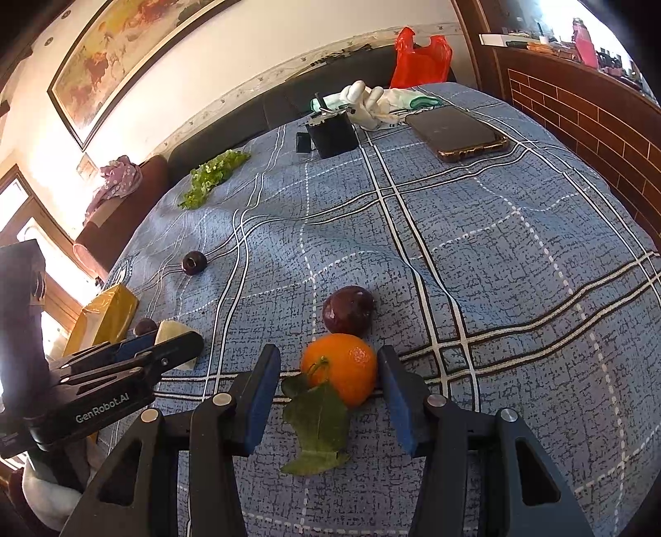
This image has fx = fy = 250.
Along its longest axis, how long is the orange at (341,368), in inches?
1.4in.
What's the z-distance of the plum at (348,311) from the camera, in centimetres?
12.7cm.
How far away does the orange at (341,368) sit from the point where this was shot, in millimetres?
101mm.
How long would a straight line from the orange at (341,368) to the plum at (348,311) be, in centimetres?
3.4cm.
